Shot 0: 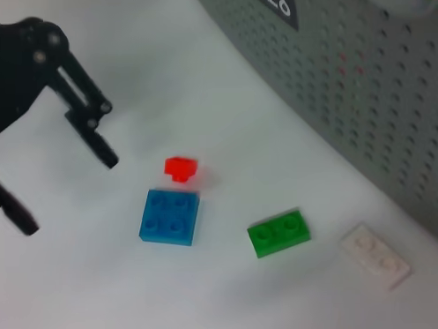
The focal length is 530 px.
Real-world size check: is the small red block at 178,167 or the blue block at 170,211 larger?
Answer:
The blue block
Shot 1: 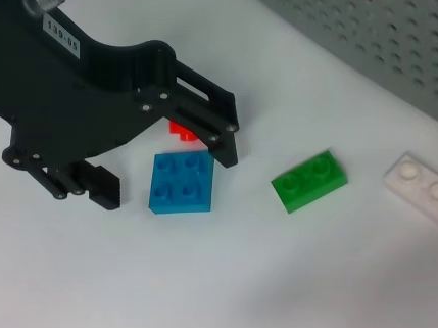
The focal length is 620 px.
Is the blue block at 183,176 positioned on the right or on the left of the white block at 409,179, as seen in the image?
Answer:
Left
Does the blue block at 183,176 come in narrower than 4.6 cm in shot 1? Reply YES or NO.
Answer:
YES
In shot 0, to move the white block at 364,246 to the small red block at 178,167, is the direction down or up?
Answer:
Up
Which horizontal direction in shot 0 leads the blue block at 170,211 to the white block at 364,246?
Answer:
Right
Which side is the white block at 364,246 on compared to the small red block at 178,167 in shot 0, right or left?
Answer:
Right
